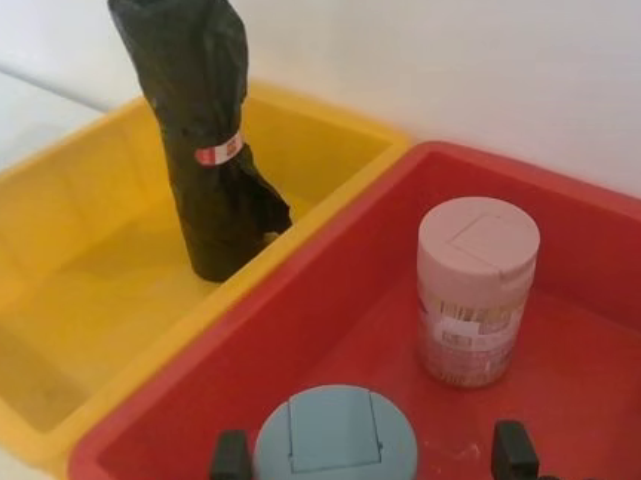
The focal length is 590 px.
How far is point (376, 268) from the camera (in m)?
0.309
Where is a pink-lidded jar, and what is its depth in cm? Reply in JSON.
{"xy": [480, 243], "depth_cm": 23.7}
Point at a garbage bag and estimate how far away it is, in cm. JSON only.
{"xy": [183, 33], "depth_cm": 23.4}
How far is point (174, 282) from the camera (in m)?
0.349
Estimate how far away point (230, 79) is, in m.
0.255
